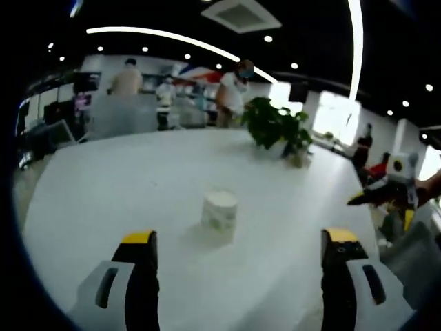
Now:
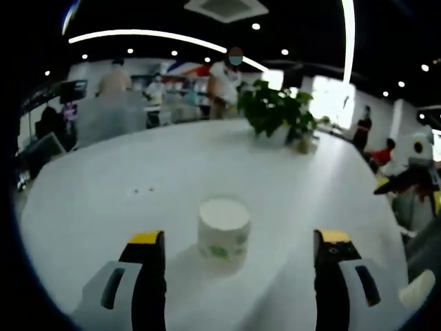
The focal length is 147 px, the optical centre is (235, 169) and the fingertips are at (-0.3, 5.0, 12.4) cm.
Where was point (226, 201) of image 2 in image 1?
[224, 193]
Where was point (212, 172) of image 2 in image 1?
[215, 175]
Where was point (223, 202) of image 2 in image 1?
[222, 193]
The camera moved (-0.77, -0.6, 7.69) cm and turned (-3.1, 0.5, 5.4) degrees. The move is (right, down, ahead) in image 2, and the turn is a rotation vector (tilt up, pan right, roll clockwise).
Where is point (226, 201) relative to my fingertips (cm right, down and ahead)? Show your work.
Match in image 1: (224, 193)
Lens distortion: small
Without the rotation = (224, 193) rotated by (3.1, -0.5, -5.4) degrees = (225, 186)
Parallax in y = 186 - 201 = -15 px
Pixels from centre = 186 - 169 = 17 px
Depth = (focal length * move down - pixels from centre * move ahead) / parallax = (147 * (-0.6) - 17 * 7.69) / (-15) = (-88.2 - 130.73) / (-15) = -218.93 / (-15) = 14.6 cm
Right of the camera = (x - centre x) * depth / focal length = (226 - 235) * 14.6 / 147 = -0.9 cm
Down from the camera = (y - centre y) * depth / focal length = (201 - 169) * 14.6 / 147 = 3.2 cm
Offset = (right, down, depth) - fingertips = (-0.9, 3.2, 14.6) - (-0.3, 5.0, 12.4) = (-0.6, -1.8, 2.2) cm
Would closing now pinch that exact spot? no
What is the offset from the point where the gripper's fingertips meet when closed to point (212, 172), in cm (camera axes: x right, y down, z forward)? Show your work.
Match in image 1: (215, 175)
Lens distortion: small
Without the rotation = (215, 175) rotated by (3.1, -0.5, -5.4) degrees = (214, 169)
Parallax in y = 169 - 172 = -3 px, too small to triangulate
Depth by eye ≈ 37.8 cm
Right of the camera ≈ -6.0 cm
Down from the camera ≈ 0.6 cm
Offset = (right, down, depth) - fingertips = (-6.0, 0.6, 37.8) - (-0.3, 5.0, 12.4) = (-5.7, -4.4, 25.4) cm
Would closing now pinch that exact spot? no
